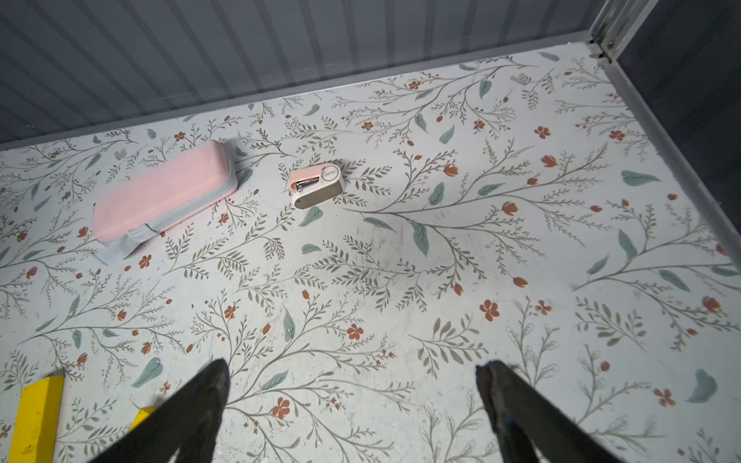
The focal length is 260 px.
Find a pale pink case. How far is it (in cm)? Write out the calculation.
Location: (164, 191)
Endpoints: (144, 172), (175, 224)
Apparent size = √((175 − 144)² + (224 − 172)²) = 61 px
True size ≈ 7.2 cm
Distance = focal length × true size ÷ apparent size = 260 × 7.2 ÷ 61 = 30.7 cm
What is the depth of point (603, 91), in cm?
31.7
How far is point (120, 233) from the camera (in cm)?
29.8
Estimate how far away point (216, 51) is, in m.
0.388
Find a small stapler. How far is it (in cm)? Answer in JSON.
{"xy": [317, 186], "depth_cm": 29.4}
